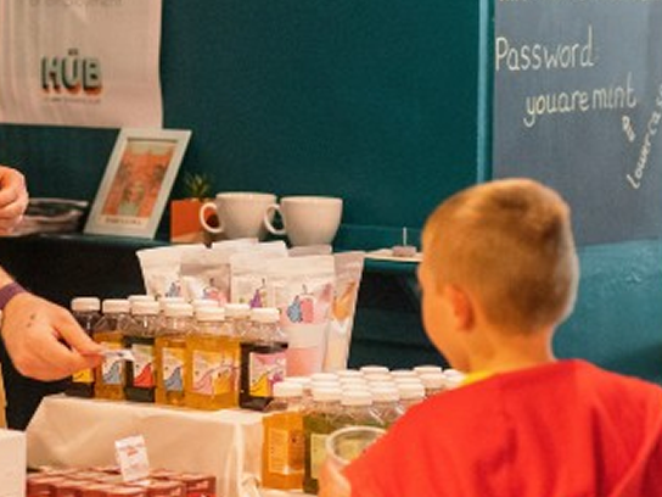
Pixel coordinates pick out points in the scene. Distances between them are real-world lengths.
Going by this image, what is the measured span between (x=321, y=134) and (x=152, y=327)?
112cm

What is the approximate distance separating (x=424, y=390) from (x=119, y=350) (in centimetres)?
54

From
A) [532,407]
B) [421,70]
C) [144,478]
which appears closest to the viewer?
[532,407]

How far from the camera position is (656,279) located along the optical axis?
5018 mm

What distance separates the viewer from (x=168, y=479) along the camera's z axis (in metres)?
3.42

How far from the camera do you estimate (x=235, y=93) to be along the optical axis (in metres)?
4.99

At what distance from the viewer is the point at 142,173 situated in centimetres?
514

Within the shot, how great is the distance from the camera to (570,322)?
473 cm

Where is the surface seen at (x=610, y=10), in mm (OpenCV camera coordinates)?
(570, -488, 4866)

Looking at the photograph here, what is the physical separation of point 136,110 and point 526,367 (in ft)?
8.55

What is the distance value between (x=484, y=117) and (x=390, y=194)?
27 cm

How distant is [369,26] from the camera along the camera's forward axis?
4736 mm

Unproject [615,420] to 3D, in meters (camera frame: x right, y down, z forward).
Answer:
(0.32, 0.19, 2.68)

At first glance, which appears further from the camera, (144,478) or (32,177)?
(32,177)

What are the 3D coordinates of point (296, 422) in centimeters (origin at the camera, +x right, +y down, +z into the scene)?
(-5, 26, 355)

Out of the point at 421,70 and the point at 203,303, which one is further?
the point at 421,70

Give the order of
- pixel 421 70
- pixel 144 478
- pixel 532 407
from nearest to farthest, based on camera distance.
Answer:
pixel 532 407
pixel 144 478
pixel 421 70

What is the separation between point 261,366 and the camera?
3.72 meters

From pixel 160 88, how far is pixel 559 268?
2556 millimetres

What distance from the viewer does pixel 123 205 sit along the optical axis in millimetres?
5152

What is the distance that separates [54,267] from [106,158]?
0.27m

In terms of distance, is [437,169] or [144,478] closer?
[144,478]

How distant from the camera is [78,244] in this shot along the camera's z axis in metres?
5.19
